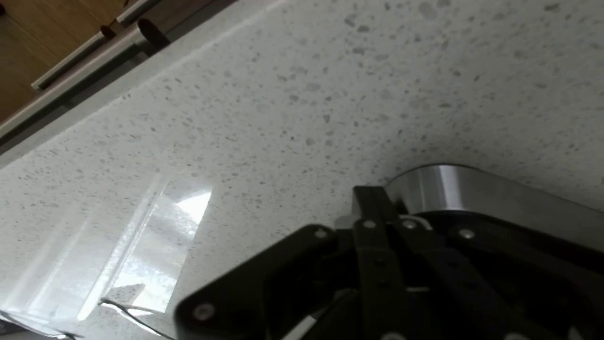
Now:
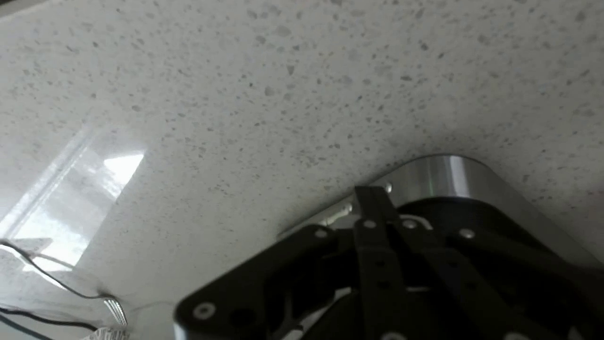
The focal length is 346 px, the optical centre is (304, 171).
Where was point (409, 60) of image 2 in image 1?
[444, 89]
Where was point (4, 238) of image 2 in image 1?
[105, 296]
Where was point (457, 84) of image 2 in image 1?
[502, 101]
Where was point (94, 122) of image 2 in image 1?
[162, 191]
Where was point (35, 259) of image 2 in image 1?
[131, 311]
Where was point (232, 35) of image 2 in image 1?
[267, 99]
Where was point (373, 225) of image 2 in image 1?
on the gripper
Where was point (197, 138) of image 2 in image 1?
[252, 191]
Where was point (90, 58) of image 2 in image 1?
[151, 140]
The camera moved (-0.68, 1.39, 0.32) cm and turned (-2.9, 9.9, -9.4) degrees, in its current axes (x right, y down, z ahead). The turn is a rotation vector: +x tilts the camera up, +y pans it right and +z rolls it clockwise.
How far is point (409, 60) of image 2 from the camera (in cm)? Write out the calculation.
Same point in image 1: (444, 89)
Lens distortion: small
Without the rotation = (444, 89) rotated by (2.9, -9.9, 9.4) degrees = (392, 94)
Disparity in y = 94 - 60 = 34 px
Pixels from centre = 94 - 171 = -77 px
Depth = (focal length * move down - pixels from centre * move ahead) / disparity = (346 * 1.39 - (-77) * 0.32) / 34 = (480.94 - (-24.64)) / 34 = 505.58 / 34 = 14.9 cm
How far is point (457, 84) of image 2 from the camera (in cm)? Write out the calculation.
Same point in image 1: (502, 101)
Lens distortion: small
Without the rotation = (502, 101) rotated by (2.9, -9.9, 9.4) degrees = (440, 115)
Disparity in y = 115 - 84 = 31 px
Pixels from centre = 115 - 171 = -56 px
Depth = (focal length * move down - pixels from centre * move ahead) / disparity = (346 * 1.39 - (-56) * 0.32) / 31 = (480.94 - (-17.92)) / 31 = 498.86 / 31 = 16.1 cm
